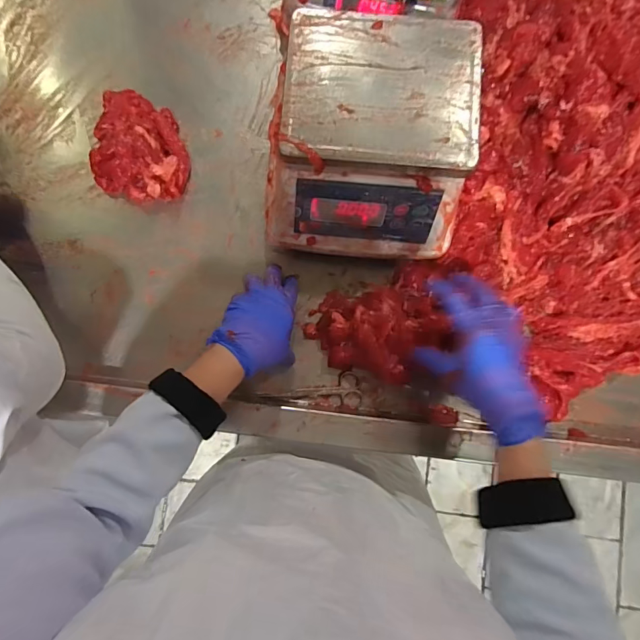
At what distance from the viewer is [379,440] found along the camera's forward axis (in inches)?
20.84

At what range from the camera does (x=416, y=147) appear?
1.473ft

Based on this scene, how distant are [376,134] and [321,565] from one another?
1.301ft

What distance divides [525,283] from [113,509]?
528 mm

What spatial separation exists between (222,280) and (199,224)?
0.085 m

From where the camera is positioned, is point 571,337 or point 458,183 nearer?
point 458,183

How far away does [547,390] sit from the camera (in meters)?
0.540

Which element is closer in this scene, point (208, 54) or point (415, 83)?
point (415, 83)

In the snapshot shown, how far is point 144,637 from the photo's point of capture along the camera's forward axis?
0.550 feet

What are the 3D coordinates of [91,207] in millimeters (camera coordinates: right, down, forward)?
(-319, -156, 571)

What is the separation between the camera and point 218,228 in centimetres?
57.9

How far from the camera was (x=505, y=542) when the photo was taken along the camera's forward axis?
37.5cm

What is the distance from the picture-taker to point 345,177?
0.472 meters

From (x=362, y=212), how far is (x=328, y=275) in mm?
104

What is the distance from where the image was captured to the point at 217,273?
0.573 metres

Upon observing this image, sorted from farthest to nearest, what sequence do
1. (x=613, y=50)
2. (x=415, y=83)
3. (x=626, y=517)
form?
(x=626, y=517), (x=613, y=50), (x=415, y=83)

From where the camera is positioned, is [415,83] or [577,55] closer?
[415,83]

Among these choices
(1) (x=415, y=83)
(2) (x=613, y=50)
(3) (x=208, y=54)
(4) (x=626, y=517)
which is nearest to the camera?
(1) (x=415, y=83)

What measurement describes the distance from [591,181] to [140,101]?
0.588 m

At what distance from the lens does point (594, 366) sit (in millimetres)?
553

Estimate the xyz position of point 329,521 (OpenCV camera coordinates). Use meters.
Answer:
(0.006, 0.142, 0.298)

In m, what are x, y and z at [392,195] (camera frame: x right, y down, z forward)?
(0.080, -0.140, 0.490)

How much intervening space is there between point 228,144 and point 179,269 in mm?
193
